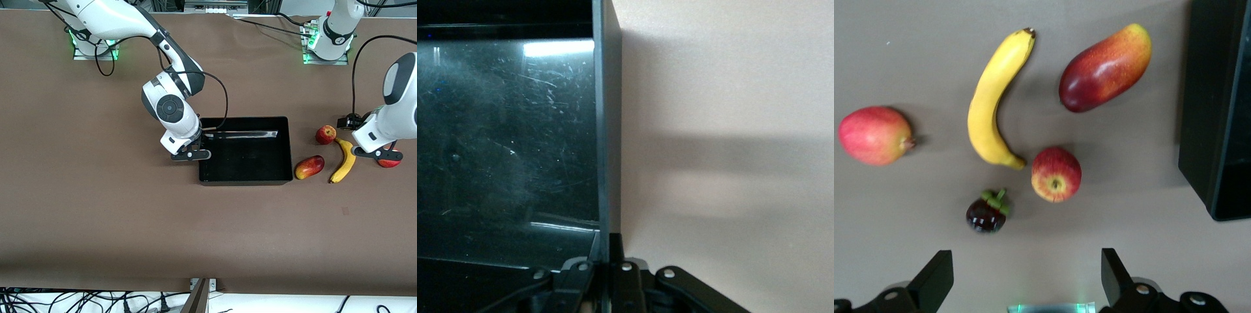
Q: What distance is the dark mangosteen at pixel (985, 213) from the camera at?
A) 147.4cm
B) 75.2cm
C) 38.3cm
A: C
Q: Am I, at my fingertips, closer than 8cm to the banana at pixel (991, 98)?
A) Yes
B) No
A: B
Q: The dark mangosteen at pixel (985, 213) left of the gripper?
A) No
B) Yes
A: B
